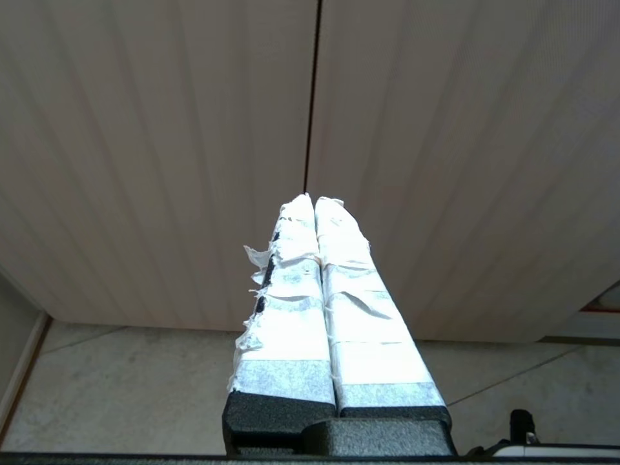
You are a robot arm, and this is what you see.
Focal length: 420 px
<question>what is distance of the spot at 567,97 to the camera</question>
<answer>34.1 cm or so.</answer>
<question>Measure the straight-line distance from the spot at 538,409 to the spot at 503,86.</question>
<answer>Around 62.4 cm.</answer>
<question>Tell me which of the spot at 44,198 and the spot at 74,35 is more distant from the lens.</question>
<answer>Looks like the spot at 44,198.</answer>
